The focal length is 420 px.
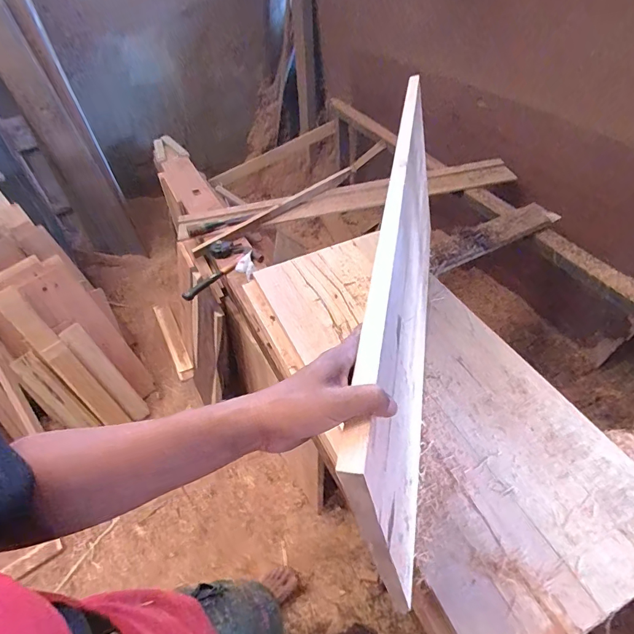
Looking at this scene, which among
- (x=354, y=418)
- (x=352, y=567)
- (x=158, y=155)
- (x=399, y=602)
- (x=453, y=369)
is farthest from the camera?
(x=158, y=155)

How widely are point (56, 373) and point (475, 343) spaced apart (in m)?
1.571

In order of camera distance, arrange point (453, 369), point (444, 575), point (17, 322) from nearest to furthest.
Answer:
point (444, 575), point (453, 369), point (17, 322)

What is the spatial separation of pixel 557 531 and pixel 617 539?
0.084 metres

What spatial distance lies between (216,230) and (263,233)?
2.106 ft

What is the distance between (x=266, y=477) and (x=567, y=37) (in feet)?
6.630

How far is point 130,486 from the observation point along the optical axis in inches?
13.44

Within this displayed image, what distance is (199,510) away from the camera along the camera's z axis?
151.9 centimetres

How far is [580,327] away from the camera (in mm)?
1686

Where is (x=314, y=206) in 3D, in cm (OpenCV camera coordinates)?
(-1.1, -44.2, 167.0)

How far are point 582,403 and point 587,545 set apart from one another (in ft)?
3.869

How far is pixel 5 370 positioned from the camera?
5.420 ft

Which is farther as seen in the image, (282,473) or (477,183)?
(477,183)

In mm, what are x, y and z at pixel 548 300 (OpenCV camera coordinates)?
(989, -69, 1786)

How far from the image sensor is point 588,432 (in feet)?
2.470

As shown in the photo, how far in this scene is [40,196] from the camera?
2.258 m

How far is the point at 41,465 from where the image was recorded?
0.333 m

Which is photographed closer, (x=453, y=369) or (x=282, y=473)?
(x=453, y=369)

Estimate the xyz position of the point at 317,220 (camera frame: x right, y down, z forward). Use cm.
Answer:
(0.5, -54.9, 239.1)

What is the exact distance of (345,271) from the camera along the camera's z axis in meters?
1.136

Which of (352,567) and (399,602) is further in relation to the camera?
(352,567)

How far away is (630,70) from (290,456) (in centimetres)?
183.6

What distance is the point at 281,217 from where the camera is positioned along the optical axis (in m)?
1.580
